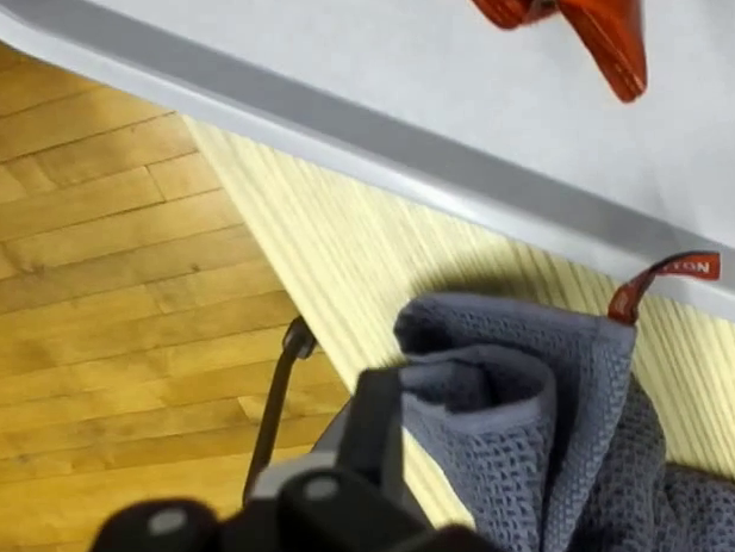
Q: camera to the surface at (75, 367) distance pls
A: 1533mm or so.
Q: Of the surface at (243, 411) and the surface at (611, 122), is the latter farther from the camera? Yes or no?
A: no
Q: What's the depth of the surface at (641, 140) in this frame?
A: 285mm or so.
